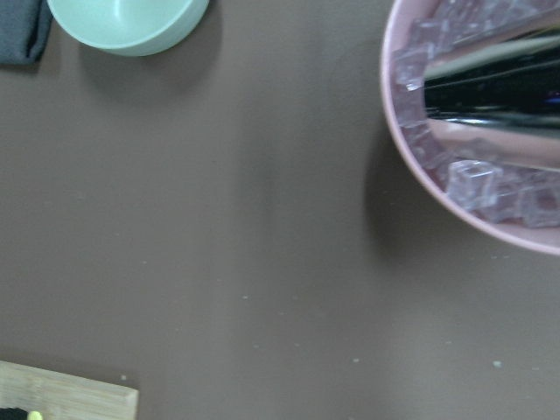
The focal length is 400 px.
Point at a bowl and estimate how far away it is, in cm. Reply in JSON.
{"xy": [135, 28], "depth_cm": 36.0}
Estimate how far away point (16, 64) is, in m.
0.38
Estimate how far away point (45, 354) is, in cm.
35.6
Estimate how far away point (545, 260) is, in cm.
28.7
